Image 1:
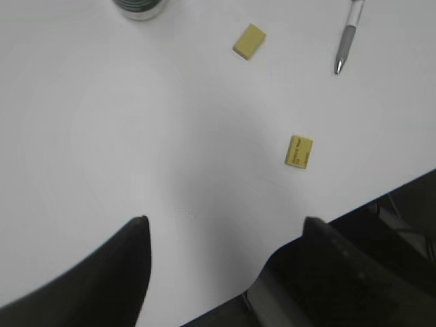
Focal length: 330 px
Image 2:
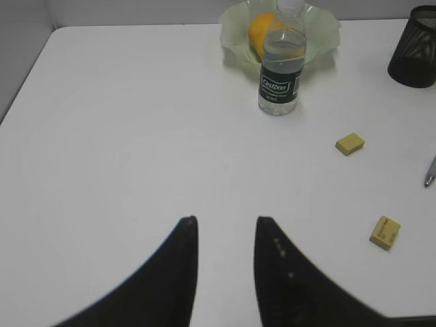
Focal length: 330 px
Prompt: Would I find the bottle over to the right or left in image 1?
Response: Left.

